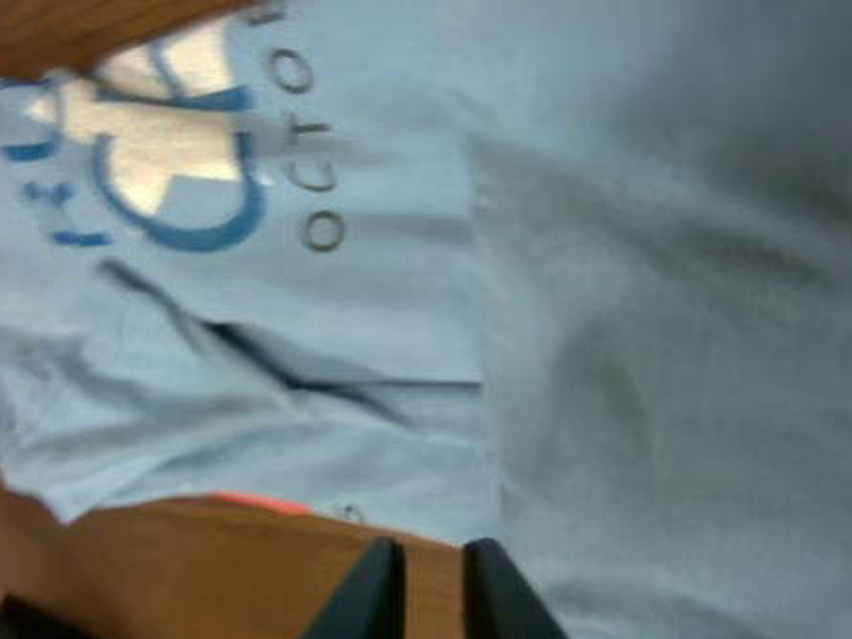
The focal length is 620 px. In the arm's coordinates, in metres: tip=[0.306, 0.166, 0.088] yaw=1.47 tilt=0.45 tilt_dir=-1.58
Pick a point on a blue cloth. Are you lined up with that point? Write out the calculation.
Blue cloth: at (690, 199)
Going straight down, the gripper lands at: (580, 329)
Error right in the image ≈ 0.021 m
Error up in the image ≈ 0.037 m
Image right, in the arm's axes = (cos(yaw), sin(yaw)) = (cos(1.47), sin(1.47)) = (0.101, 0.995)
Image up, in the arm's axes = (-sin(yaw), cos(yaw)) = (-0.995, 0.101)
Move = error right × image right + error up × image up = 0.021 × (0.101, 0.995) + 0.037 × (-0.995, 0.101) = (-0.035, 0.025) m
New position = tip + move = (0.306, 0.166) + (-0.035, 0.025) = (0.271, 0.191) m
Length of the move = √((-0.035)² + 0.025²) = 0.043 m
Lined up (within 0.02 m)? 0.043 ≥ 0.02, so no
